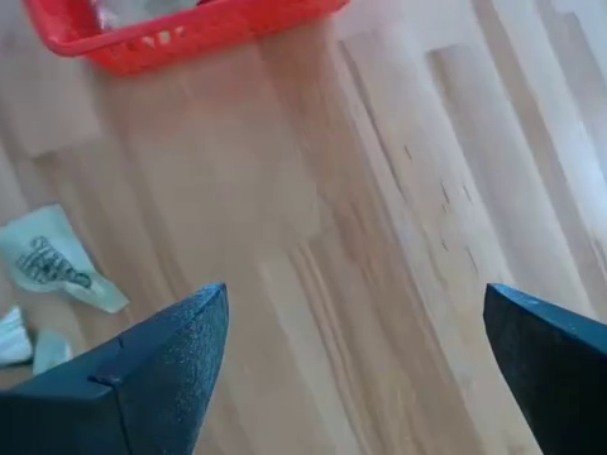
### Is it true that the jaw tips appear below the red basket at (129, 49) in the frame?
Yes.

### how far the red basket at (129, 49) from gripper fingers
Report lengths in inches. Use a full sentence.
Measured at the fingertips, my distance to the red basket at (129, 49) is 5.4 in.

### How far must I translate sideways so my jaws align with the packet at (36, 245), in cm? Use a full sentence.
With respect to the gripper tips, the lateral displacement of the packet at (36, 245) is 14.1 cm left.

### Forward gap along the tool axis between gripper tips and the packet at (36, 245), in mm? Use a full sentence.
The gripper's remaining advance to be level with the packet at (36, 245) is 76 mm.

